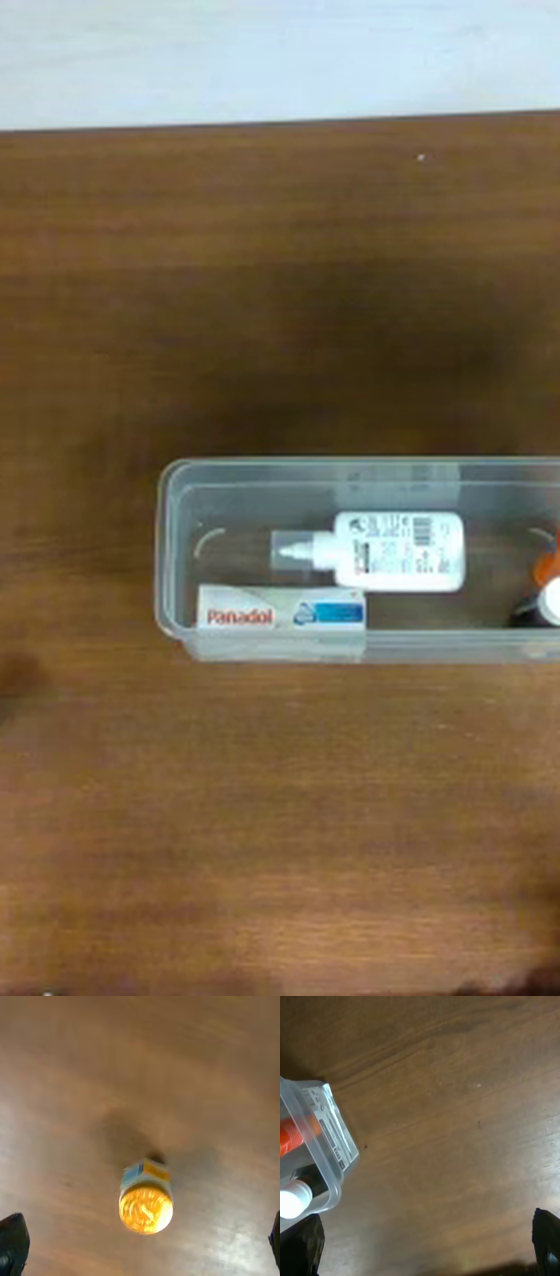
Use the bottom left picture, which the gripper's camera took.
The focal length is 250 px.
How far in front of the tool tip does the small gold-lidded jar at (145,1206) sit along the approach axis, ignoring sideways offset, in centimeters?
7.7cm.
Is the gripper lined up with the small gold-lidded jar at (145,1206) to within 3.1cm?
No.
